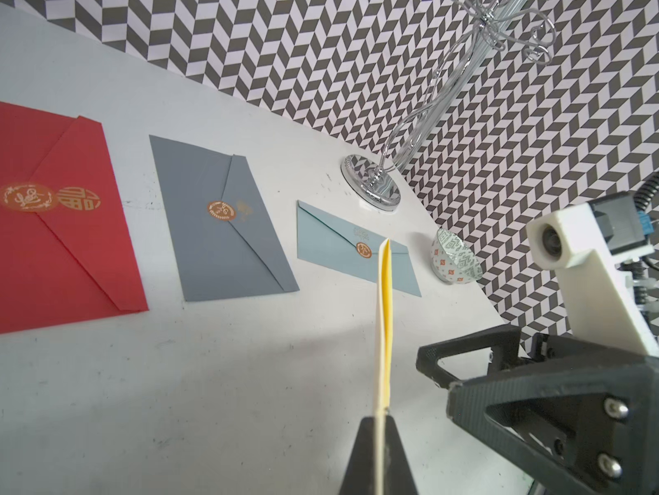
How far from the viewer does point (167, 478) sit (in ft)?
0.587

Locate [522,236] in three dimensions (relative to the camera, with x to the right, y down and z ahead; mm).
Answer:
(441, -24, 584)

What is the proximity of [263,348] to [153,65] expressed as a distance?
0.456 meters

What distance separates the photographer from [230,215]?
35.3 centimetres

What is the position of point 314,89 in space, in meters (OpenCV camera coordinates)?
(-0.024, -0.303, 0.600)

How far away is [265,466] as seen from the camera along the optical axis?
204 mm

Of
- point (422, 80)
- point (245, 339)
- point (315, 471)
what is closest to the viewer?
point (315, 471)

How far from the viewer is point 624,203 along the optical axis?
13.3 centimetres

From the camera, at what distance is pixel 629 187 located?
0.449 meters

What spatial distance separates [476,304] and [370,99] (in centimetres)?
49.6

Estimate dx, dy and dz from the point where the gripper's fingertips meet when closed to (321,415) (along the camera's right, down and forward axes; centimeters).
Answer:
(-1.8, 8.8, 15.6)

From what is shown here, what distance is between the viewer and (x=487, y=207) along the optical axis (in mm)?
647

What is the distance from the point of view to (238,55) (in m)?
0.512

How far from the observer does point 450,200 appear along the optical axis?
72.4 centimetres

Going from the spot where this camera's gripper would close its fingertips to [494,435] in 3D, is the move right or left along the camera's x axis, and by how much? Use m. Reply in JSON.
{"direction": "right", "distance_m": 0.060}

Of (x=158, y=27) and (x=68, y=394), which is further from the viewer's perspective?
(x=158, y=27)

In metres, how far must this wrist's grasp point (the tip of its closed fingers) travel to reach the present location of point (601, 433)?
0.102

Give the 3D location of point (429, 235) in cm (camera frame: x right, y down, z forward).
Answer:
(23.6, -2.5, 62.2)

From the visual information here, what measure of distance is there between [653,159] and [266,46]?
2.293 feet

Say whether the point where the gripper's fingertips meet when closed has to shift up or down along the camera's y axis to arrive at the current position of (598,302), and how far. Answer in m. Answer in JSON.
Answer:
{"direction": "up", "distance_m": 0.029}

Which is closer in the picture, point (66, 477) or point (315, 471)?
point (66, 477)

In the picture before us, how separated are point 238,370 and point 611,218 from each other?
27.7cm

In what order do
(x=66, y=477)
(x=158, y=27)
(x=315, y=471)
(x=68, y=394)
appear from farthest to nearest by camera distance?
(x=158, y=27) > (x=315, y=471) > (x=68, y=394) > (x=66, y=477)

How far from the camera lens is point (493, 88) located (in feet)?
2.134

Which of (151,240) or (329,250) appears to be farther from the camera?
(329,250)

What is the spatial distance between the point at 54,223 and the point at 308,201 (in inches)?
11.14

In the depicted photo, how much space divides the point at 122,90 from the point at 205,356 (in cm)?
35.6
